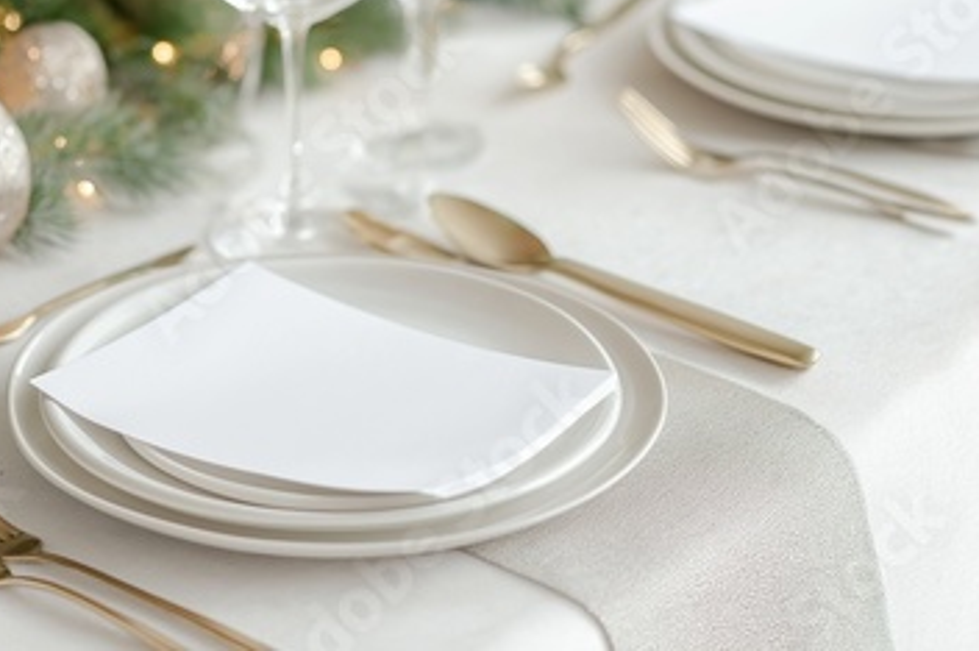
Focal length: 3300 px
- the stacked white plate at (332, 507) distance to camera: 1.3 m.
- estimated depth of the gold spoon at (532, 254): 1.5 m.
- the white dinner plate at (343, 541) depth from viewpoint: 1.2 m.
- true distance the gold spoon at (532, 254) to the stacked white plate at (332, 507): 0.3 m.
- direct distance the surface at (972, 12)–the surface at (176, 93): 0.4 m.
